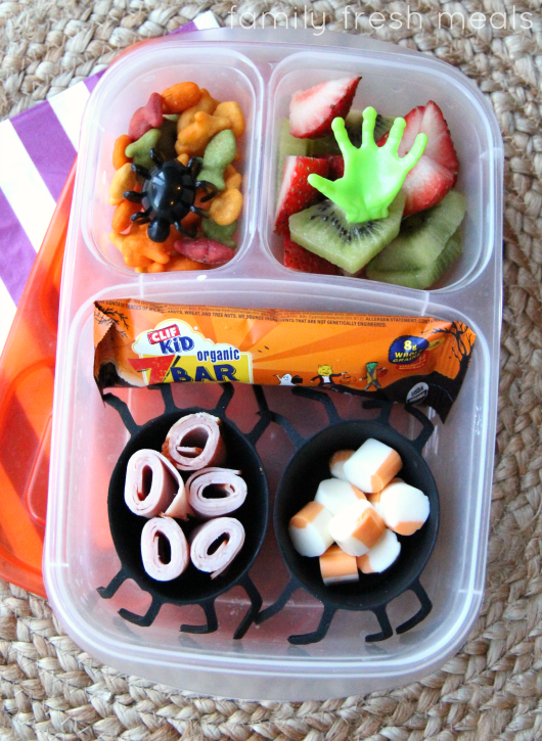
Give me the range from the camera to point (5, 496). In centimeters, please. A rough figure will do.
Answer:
39 centimeters
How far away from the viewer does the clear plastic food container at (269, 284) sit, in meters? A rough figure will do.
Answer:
0.38 meters
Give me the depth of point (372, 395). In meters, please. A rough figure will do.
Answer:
0.38 meters
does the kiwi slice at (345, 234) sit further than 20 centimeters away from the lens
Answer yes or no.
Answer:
Yes
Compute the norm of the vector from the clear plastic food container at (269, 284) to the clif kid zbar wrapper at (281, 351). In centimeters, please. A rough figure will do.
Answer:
3 centimeters
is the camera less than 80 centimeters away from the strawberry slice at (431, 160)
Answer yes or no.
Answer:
Yes
